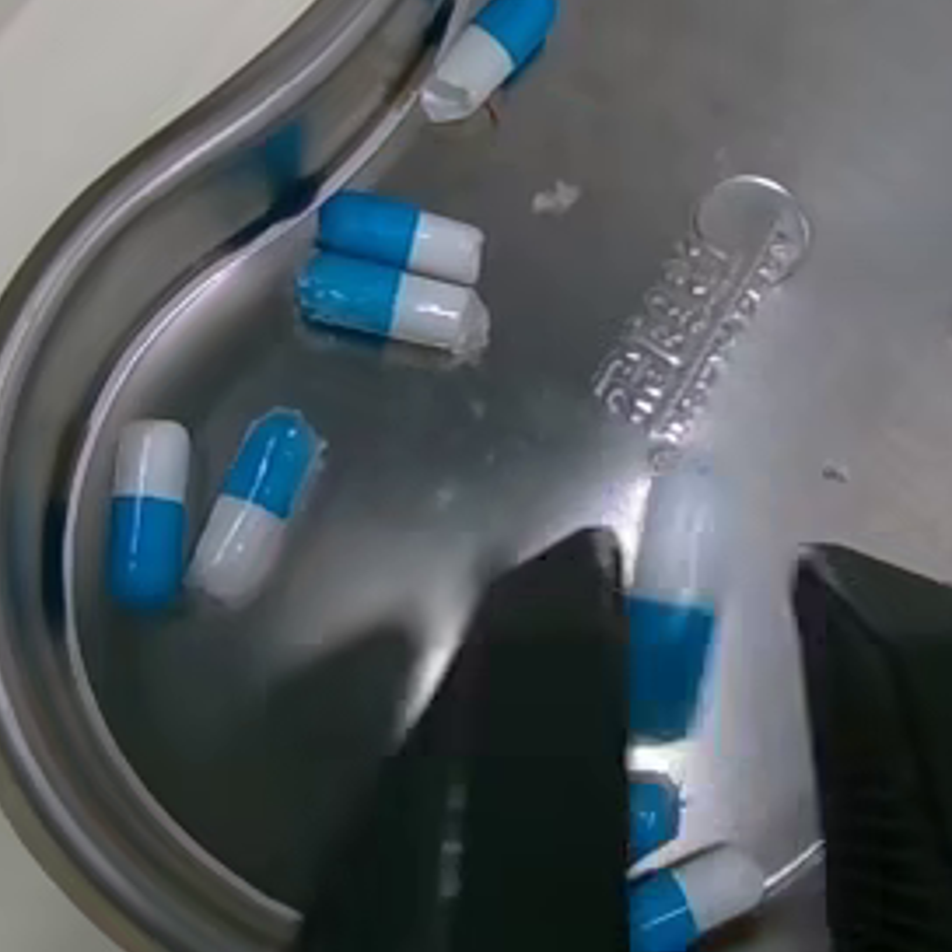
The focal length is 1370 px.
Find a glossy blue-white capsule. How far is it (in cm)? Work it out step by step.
Location: (155, 449)
Edges: (142, 606), (155, 421)
Span in pixels = sqrt((155 - 142)^2 + (606 - 421)^2) = 185 px
Actual span: about 1.9 cm
Distance from the camera = focal length * actual span / span in pixels = 1370 * 1.9 / 185 = 14.1 cm
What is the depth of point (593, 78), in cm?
16.8
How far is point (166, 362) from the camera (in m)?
0.149
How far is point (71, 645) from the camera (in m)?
0.138
